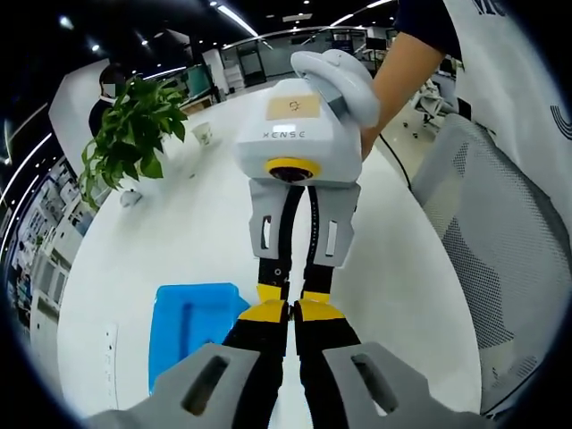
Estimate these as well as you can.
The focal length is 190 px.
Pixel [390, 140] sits one hundred seventy-nine centimetres from the camera.
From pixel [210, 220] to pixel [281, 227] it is twenty-three centimetres.
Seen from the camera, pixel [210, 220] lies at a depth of thirty-three centimetres.
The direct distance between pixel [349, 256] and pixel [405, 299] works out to nine centimetres.
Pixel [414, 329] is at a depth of fifteen centimetres.
